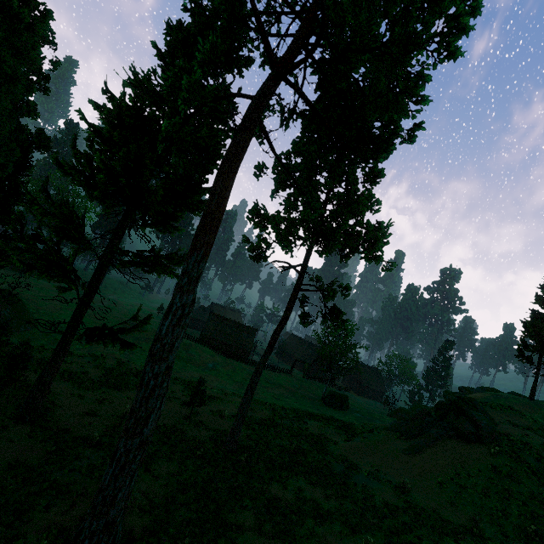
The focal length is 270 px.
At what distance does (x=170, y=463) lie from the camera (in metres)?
15.9

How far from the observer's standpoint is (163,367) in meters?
9.41

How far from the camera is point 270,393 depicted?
4238 centimetres

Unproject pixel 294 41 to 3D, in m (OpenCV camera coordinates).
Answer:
(1.10, -11.24, 13.24)

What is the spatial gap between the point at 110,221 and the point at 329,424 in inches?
3067

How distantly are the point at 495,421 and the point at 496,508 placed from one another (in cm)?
1033

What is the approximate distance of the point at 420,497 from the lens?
17.2m

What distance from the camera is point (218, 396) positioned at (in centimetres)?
3272

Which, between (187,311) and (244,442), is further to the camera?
(244,442)

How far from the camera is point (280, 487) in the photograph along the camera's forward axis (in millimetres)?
16094

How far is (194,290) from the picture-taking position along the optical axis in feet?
33.3

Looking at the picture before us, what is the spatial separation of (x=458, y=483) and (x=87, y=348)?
127 feet

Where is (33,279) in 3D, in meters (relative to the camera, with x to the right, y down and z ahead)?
(-49.28, 1.49, 56.22)

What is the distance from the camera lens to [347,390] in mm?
71125

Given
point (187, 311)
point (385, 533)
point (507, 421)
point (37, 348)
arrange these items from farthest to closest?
1. point (37, 348)
2. point (507, 421)
3. point (385, 533)
4. point (187, 311)

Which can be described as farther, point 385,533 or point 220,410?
point 220,410

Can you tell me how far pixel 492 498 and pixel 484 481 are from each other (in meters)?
1.34

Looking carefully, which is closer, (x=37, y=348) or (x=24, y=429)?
(x=24, y=429)

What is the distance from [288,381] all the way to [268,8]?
177ft

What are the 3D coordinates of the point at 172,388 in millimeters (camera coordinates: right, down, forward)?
(-11234, 13050, 30594)

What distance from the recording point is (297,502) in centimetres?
1504

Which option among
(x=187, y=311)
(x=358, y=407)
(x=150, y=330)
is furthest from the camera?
(x=358, y=407)

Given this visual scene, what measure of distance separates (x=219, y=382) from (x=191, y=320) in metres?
36.7
